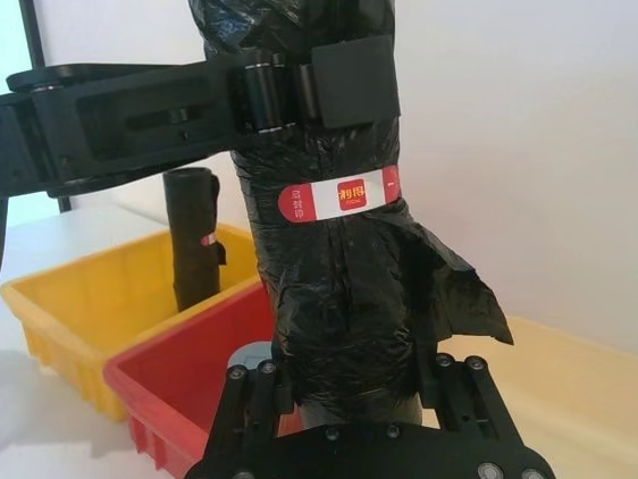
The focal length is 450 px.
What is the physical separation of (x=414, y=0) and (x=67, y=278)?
43.6 centimetres

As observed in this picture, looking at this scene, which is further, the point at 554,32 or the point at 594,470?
the point at 554,32

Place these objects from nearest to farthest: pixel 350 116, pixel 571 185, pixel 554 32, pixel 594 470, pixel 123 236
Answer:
pixel 350 116
pixel 594 470
pixel 554 32
pixel 571 185
pixel 123 236

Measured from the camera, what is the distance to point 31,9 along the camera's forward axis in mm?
764

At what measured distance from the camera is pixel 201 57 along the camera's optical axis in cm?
59.4

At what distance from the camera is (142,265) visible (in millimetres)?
516

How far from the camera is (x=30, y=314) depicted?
37.9cm

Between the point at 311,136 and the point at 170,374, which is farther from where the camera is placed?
the point at 170,374

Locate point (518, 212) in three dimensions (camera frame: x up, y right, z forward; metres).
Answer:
(0.026, 0.191, 0.419)

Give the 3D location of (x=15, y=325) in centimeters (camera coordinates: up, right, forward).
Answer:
(-8.9, -31.5, 47.4)

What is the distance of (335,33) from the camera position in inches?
4.38

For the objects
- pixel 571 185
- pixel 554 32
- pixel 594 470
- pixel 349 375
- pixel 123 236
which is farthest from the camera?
pixel 123 236

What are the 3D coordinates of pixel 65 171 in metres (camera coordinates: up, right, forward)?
(0.014, -0.052, 0.094)

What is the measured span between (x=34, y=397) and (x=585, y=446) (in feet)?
1.484

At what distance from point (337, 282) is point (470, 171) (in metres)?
0.341

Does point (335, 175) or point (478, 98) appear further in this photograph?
point (478, 98)

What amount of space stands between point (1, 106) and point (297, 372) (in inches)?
4.39

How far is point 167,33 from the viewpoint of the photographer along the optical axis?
0.614 meters

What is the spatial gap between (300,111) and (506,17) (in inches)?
13.55

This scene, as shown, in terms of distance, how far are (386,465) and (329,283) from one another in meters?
0.053

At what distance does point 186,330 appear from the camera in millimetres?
364

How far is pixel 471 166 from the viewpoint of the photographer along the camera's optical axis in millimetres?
433

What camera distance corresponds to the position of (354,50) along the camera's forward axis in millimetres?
107
